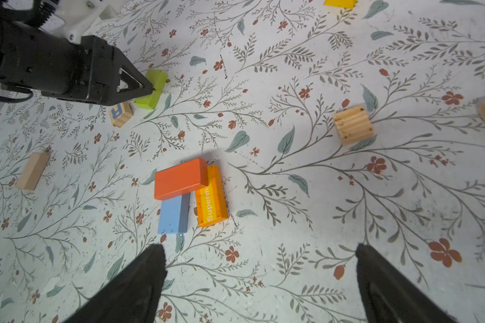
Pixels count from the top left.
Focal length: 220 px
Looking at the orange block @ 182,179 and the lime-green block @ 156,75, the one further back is the lime-green block.
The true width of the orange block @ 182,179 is 3.2 cm.
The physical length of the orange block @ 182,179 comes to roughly 6.4 cm.
